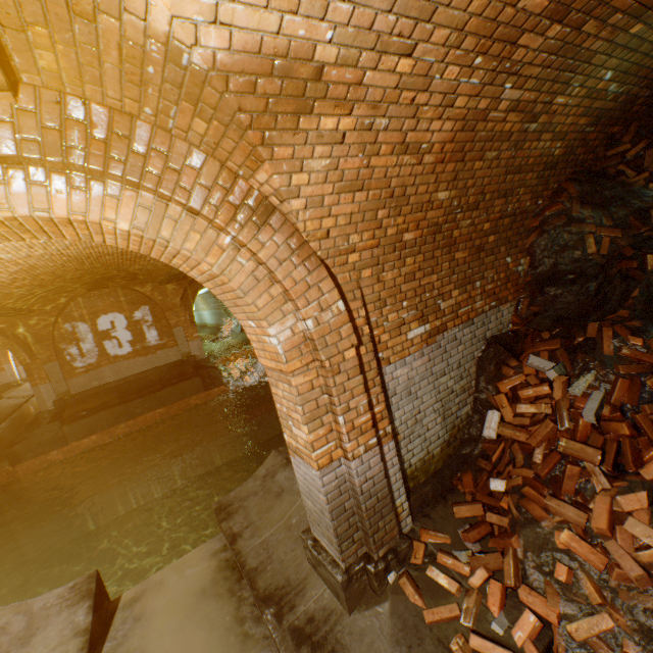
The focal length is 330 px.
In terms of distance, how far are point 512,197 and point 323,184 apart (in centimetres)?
305

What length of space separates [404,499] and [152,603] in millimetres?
3564

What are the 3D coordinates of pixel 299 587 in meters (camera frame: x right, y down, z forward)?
(-0.30, 2.90, 3.63)

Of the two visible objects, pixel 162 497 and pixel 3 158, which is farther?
pixel 162 497

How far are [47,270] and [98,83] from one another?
775 cm

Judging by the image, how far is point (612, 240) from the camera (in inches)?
177

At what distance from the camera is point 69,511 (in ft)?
40.2

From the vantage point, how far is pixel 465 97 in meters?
2.62

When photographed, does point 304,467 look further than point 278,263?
Yes

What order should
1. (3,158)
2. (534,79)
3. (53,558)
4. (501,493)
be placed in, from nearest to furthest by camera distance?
(3,158), (534,79), (501,493), (53,558)

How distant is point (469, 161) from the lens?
332 cm

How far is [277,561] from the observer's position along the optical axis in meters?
4.05

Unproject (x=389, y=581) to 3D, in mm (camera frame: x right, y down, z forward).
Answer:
(618, 2508, 3217)

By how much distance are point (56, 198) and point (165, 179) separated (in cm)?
64

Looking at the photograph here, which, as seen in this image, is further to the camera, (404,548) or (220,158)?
(404,548)

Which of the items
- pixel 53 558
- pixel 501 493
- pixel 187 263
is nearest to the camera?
pixel 187 263

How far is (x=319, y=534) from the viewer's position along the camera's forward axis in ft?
11.7

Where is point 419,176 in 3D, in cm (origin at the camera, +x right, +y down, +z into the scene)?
(87, -141, 305)

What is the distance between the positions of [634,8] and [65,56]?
394 cm

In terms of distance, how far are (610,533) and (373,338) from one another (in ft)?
8.35

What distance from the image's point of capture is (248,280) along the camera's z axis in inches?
104

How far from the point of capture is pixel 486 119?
2988 mm

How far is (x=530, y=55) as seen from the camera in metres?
2.55
